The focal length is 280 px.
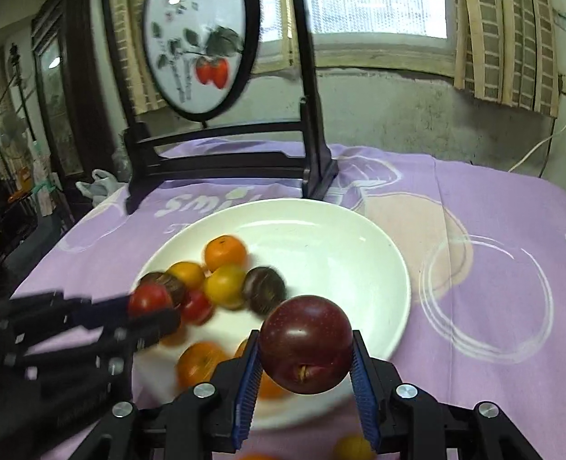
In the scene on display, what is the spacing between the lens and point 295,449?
0.473 ft

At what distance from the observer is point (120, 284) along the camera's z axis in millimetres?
307

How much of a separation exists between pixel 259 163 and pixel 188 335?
0.265m

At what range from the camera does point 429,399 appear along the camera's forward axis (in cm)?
6.1

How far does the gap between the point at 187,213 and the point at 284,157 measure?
0.162 metres

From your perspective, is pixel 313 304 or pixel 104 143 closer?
pixel 313 304

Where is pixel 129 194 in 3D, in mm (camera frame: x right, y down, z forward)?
(-293, -75, 477)

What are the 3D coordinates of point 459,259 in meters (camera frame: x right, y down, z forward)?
(0.175, 0.024, 0.239)

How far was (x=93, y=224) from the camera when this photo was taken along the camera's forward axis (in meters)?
0.447

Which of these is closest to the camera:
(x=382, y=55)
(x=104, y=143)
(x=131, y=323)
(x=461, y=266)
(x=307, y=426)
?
(x=131, y=323)

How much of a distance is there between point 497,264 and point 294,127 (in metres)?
0.288

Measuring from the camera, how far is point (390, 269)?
0.749 ft

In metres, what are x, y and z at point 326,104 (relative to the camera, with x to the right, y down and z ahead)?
(0.144, -0.448, 0.919)

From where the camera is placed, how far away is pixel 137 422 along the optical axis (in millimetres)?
57

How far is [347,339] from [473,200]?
0.322 meters

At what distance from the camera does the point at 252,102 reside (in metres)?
1.011

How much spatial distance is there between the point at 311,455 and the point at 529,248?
0.306m

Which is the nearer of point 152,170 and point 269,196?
point 269,196

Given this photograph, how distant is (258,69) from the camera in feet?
3.027

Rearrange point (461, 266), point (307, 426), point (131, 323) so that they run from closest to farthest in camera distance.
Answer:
point (131, 323) → point (307, 426) → point (461, 266)

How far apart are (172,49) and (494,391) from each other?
0.559 m

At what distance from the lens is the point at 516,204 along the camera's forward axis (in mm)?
290

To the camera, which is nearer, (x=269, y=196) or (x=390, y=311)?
(x=390, y=311)
